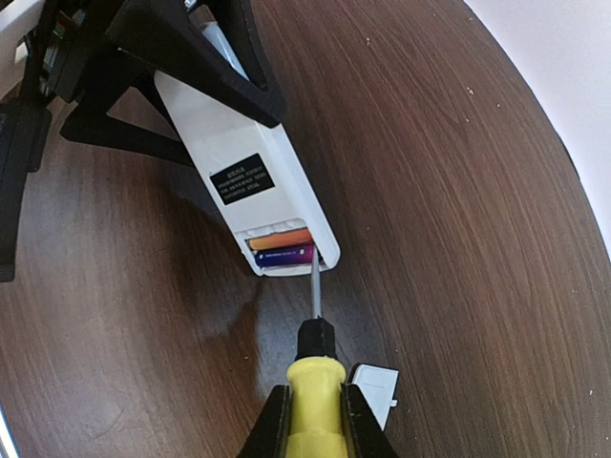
Checking the point at 456,328 against the point at 567,303, the farther from the camera turns out to be the point at 567,303.
From the lens, the point at 94,345 is about 16.8 cm away.
The distance between the lens and the point at 112,228 is 19.4 cm.
In this image, the depth of the point at 380,154 is roughly 26.9 cm.
The distance from the camera to the point at 432,31 comes out to 36.6 cm.
Seen from the camera, the point at 276,185 lies at a depth of 14.2 cm.
The point at 456,328 and the point at 567,303 sit about 18.4 cm from each other.
